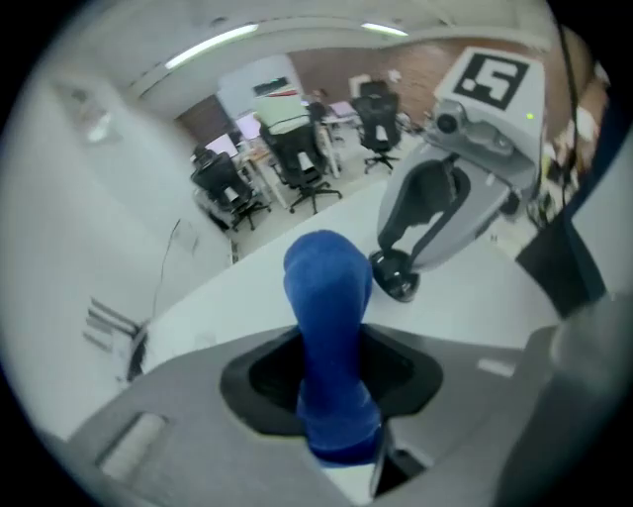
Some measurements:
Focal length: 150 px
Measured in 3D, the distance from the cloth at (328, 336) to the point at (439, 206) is 170mm.
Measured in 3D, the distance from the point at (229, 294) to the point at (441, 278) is 425mm.
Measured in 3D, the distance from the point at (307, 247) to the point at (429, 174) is 135mm.
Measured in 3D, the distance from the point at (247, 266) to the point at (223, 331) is 159mm.
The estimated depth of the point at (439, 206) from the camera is 136mm.
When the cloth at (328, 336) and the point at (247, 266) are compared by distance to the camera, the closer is the cloth at (328, 336).
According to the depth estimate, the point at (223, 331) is 249mm from the camera.
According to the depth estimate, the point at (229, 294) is 307mm from the camera.
